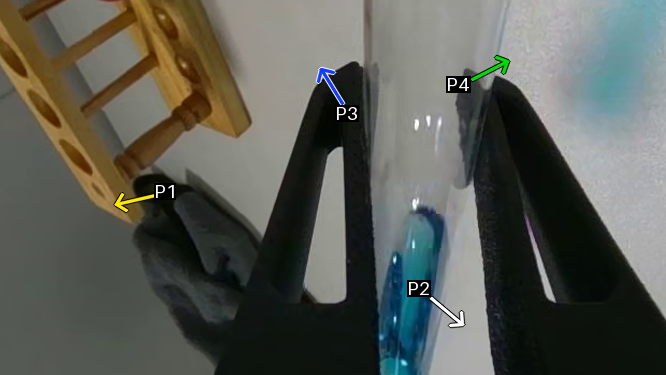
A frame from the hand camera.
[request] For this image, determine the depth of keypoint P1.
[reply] 34.6 cm
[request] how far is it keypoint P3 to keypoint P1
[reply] 12.4 cm
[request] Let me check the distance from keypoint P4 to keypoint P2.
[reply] 19.8 cm
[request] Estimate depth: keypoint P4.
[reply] 22.8 cm
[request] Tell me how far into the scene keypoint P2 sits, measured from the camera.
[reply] 38.7 cm
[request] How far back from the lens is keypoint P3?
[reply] 30.7 cm
